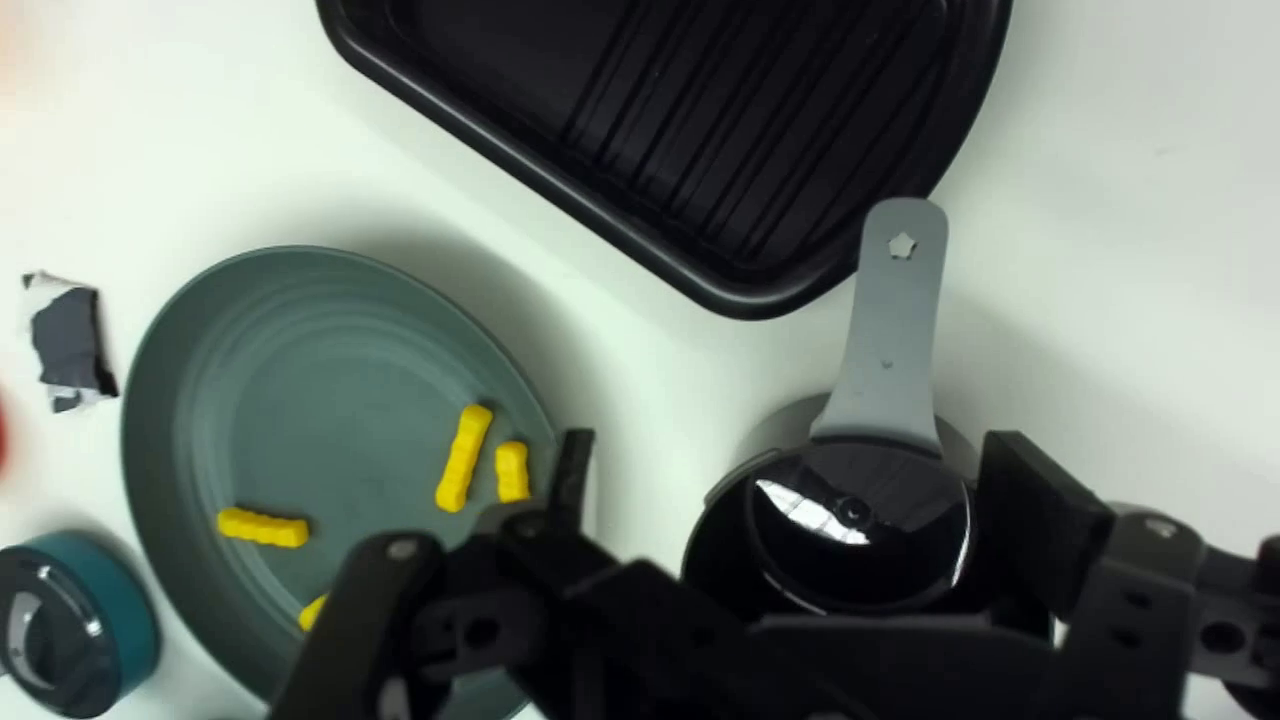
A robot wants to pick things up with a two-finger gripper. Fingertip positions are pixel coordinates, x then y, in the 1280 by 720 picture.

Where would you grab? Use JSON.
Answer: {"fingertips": [[264, 495], [268, 550]]}

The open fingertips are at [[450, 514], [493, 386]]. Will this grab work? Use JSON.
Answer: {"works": true}

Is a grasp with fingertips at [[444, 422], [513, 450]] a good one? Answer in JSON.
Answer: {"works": false, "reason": "blocked"}

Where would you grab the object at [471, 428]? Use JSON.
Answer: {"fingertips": [[459, 529], [481, 371]]}

